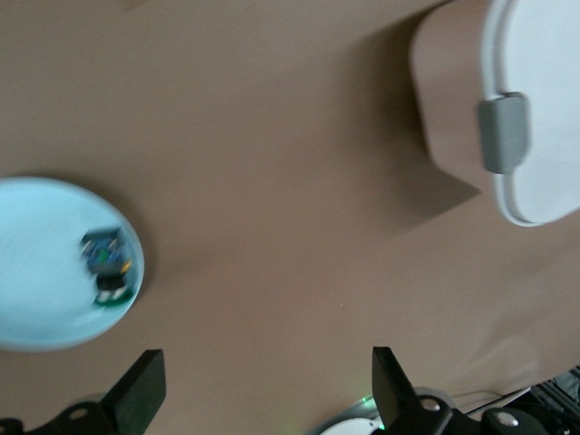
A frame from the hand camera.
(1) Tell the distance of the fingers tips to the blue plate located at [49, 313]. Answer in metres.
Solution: 0.335
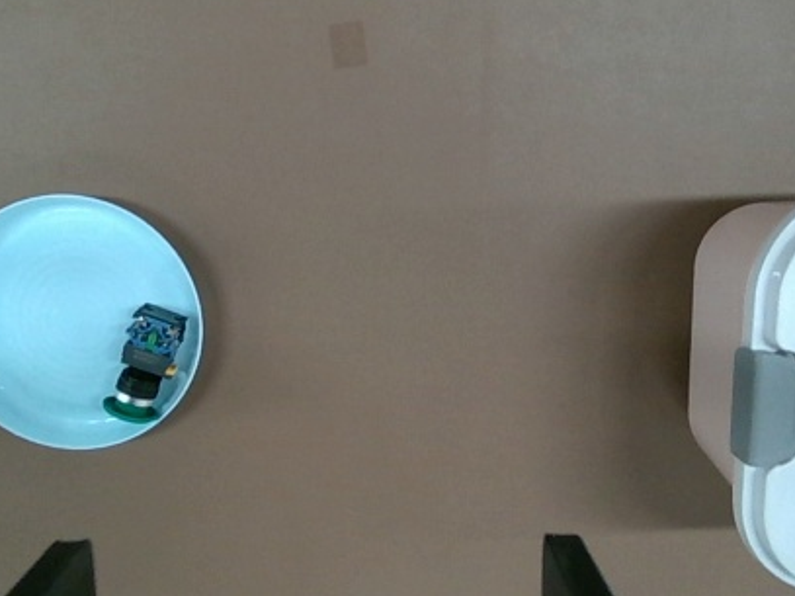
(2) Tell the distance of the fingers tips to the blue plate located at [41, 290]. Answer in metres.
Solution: 0.441
